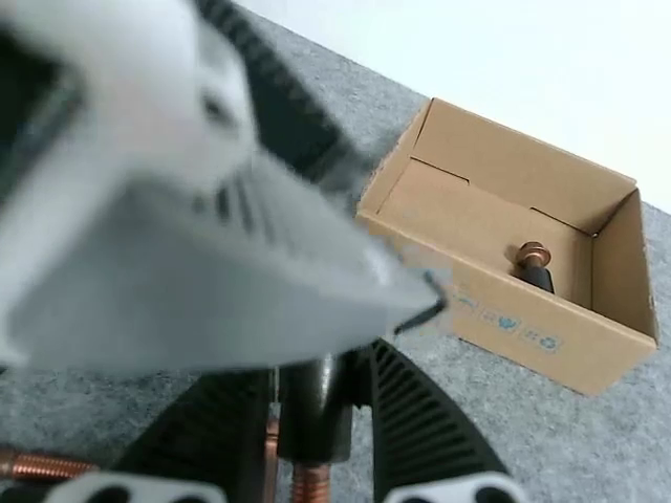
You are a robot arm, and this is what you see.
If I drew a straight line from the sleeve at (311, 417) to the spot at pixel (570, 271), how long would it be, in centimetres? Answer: 25.5 cm
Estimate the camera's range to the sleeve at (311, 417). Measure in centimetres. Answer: 11.3 cm
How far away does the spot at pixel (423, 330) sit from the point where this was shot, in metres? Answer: 0.250 m
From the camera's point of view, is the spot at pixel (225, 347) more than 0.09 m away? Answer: no
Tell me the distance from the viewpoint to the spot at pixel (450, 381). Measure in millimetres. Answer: 231 mm
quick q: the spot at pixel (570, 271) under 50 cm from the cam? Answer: yes
